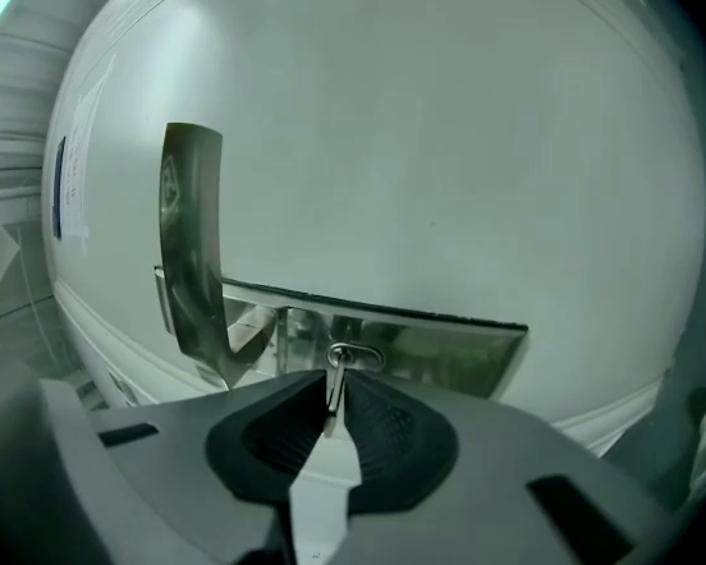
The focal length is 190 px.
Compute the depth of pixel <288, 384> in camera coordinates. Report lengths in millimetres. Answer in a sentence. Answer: From the lens, pixel <288, 384> is about 83 millimetres away.
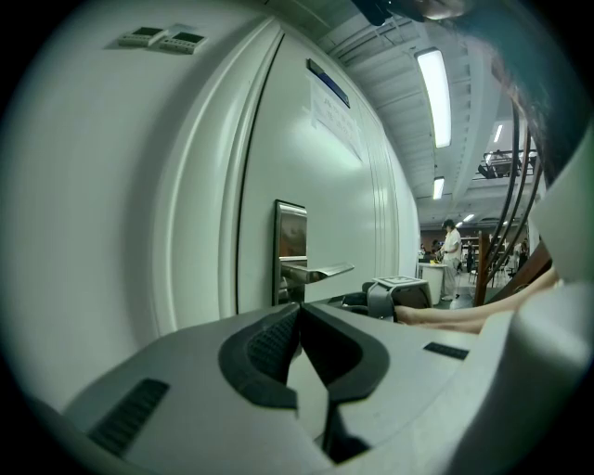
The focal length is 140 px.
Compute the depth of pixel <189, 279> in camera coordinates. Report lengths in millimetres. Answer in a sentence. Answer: From the lens, pixel <189, 279> is about 138 millimetres away.
